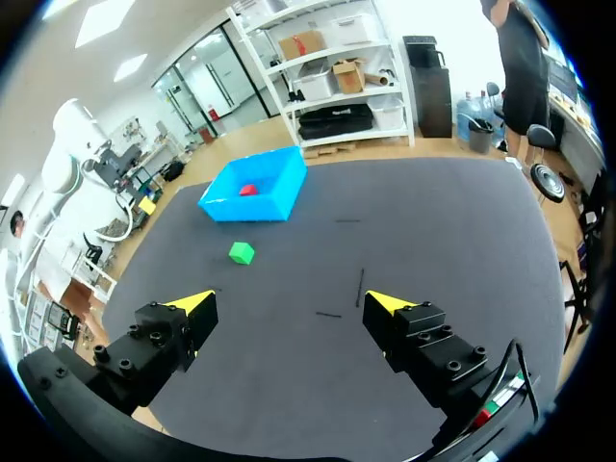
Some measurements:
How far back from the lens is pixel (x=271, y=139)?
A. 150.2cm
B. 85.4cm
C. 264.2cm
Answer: C
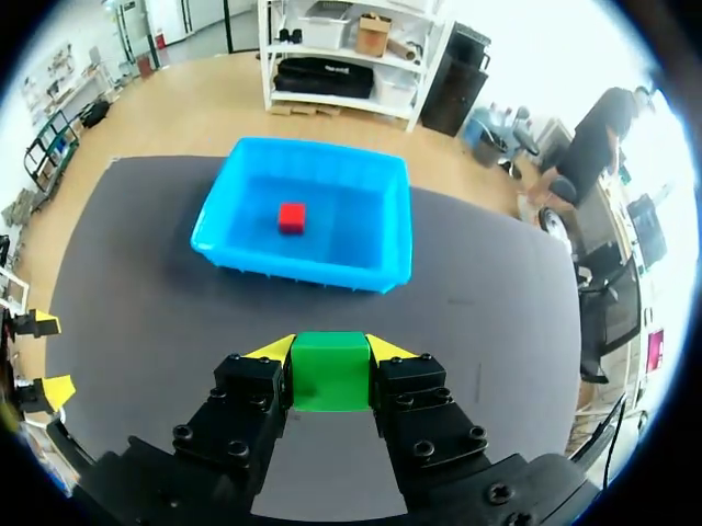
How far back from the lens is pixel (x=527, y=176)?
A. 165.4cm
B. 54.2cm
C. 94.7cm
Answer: A
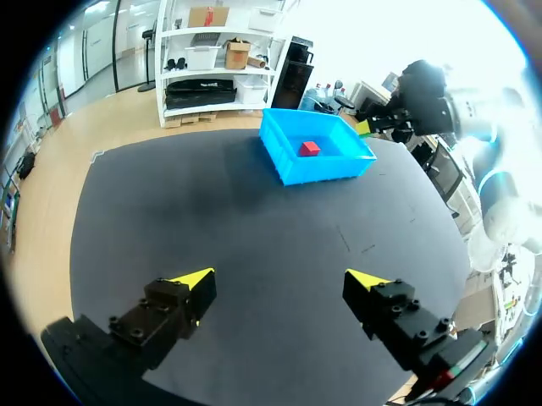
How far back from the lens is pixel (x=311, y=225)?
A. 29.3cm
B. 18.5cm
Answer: A
